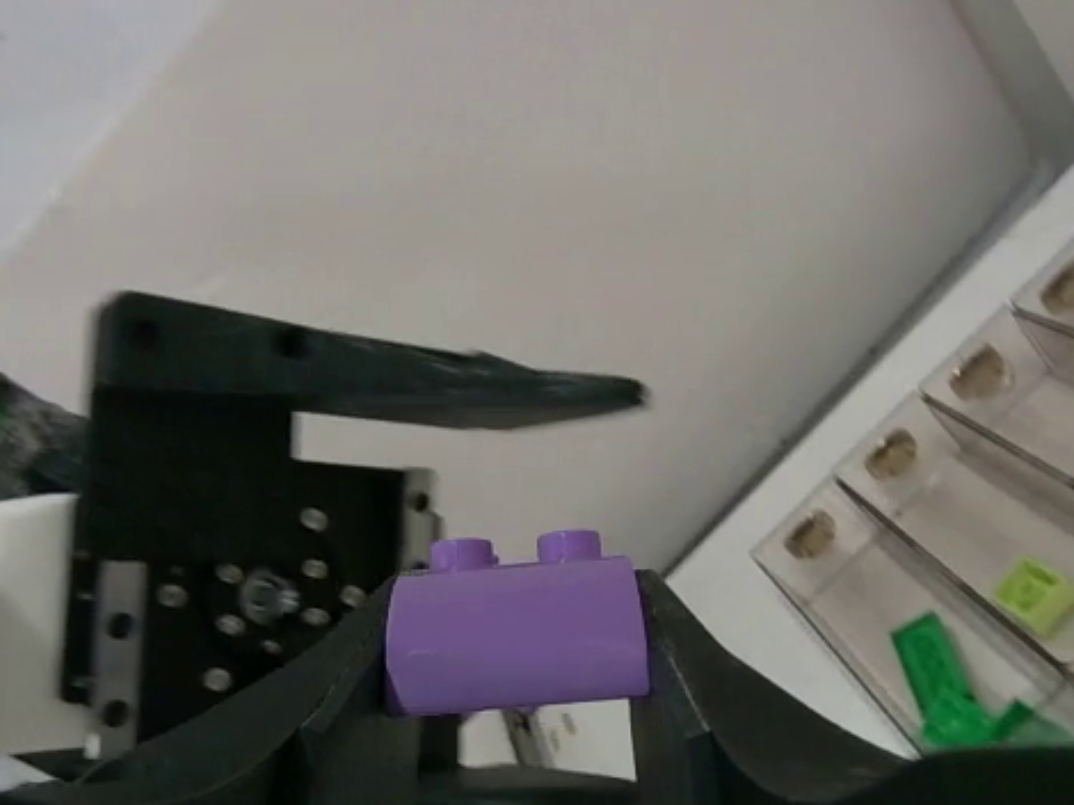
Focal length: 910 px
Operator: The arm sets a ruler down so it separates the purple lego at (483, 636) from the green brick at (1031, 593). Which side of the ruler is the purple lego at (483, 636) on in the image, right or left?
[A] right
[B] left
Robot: B
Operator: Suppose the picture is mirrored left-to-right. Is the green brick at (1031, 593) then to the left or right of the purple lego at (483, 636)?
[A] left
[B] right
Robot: A
